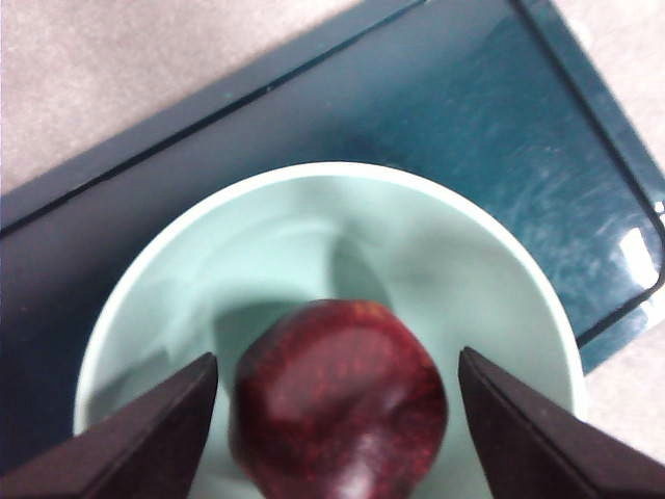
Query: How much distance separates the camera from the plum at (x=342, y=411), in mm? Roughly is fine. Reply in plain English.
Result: About 106mm.
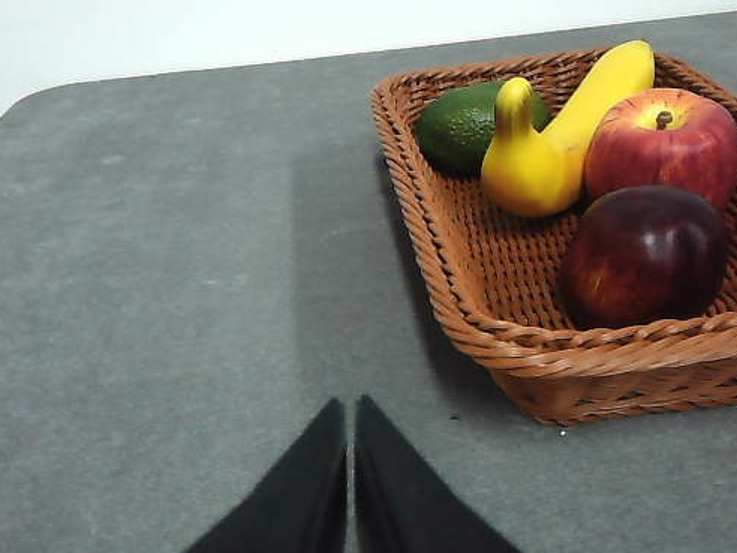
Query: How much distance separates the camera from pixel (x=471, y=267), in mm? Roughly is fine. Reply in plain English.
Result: About 339mm.
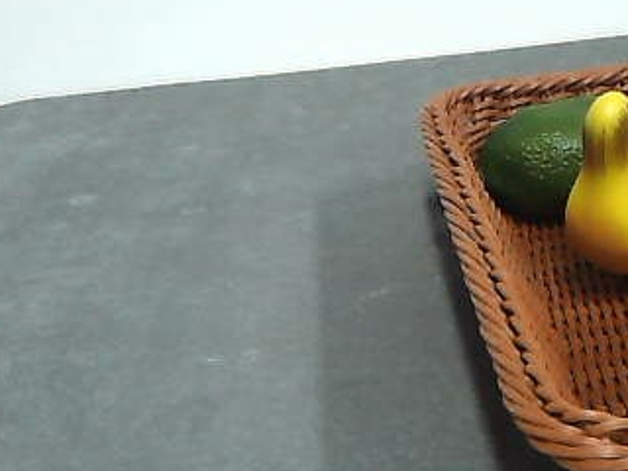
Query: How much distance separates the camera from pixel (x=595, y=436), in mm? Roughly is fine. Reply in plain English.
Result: About 215mm.
